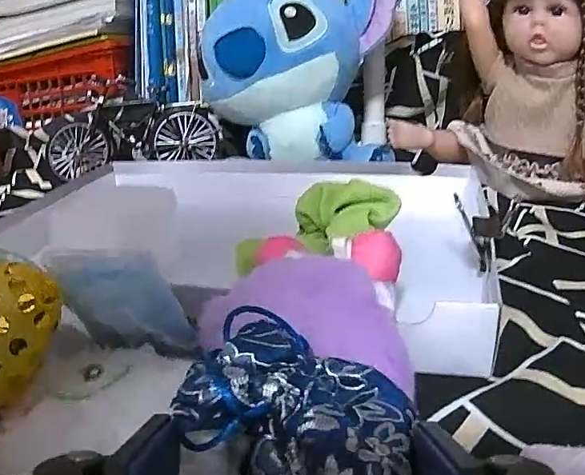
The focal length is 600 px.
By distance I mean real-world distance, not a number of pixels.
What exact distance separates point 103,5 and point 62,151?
0.160m

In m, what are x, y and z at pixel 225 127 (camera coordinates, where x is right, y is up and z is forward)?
(-0.068, 0.112, 0.597)

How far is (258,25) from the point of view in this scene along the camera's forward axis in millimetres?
454

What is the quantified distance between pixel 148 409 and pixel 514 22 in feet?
1.360

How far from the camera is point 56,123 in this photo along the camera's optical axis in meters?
0.600

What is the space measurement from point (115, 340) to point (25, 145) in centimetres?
50.0

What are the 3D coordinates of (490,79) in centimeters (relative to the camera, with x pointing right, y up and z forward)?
(17.0, 13.9, 48.4)

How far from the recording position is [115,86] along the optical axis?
601 mm

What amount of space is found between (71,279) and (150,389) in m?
0.046

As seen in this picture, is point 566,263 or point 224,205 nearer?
point 566,263

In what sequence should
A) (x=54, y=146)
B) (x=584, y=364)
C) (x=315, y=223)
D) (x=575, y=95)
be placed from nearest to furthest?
(x=584, y=364), (x=315, y=223), (x=575, y=95), (x=54, y=146)

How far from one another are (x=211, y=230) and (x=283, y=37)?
0.167m

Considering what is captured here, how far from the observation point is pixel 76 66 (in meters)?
0.601

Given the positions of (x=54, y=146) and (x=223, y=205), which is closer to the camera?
(x=223, y=205)

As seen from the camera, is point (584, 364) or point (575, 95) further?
point (575, 95)

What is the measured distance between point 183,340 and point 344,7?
36.4 centimetres

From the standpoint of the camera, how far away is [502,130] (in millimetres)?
486

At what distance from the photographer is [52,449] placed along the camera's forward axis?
16.4 cm

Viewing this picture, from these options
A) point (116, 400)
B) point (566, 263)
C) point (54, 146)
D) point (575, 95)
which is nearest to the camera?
point (116, 400)

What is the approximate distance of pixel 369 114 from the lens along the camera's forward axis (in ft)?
1.862

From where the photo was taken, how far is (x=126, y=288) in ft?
0.638

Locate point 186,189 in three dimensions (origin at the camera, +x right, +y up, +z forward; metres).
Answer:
(-0.088, 0.041, 0.489)

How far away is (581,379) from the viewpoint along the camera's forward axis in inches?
9.24
